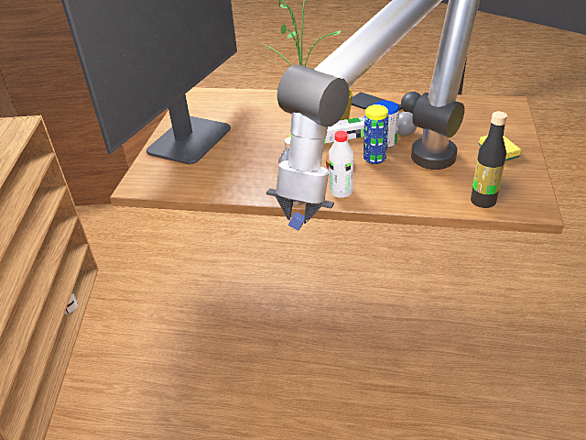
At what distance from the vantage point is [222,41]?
1.716m

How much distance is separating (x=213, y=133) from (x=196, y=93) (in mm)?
288

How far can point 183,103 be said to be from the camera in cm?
162.4

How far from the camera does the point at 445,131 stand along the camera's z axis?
4.670ft

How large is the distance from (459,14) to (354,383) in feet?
3.685

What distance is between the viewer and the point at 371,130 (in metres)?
1.471

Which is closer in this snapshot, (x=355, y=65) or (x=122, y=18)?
(x=355, y=65)

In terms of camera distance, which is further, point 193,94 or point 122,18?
point 193,94

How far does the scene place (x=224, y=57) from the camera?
5.726 feet

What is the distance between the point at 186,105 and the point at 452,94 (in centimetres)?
72.5

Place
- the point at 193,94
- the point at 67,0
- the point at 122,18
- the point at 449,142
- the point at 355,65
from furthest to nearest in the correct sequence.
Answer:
the point at 193,94, the point at 449,142, the point at 122,18, the point at 67,0, the point at 355,65

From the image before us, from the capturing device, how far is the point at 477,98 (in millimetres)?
1780

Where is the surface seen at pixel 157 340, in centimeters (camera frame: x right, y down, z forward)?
(-46.7, 41.7, 201.2)

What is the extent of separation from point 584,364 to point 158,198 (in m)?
1.411

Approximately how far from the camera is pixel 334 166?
1.383m

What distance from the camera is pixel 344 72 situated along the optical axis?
1043mm

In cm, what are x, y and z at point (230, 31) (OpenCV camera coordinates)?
(-18.8, -56.3, 174.0)

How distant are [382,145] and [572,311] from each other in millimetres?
1030

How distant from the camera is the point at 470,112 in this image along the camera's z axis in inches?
67.68

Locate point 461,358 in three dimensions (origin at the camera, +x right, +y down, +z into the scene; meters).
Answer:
(0.547, 0.449, 1.883)

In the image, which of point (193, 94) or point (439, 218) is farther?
point (193, 94)

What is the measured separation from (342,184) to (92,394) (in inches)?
42.93

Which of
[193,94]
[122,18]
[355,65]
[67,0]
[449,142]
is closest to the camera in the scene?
[355,65]
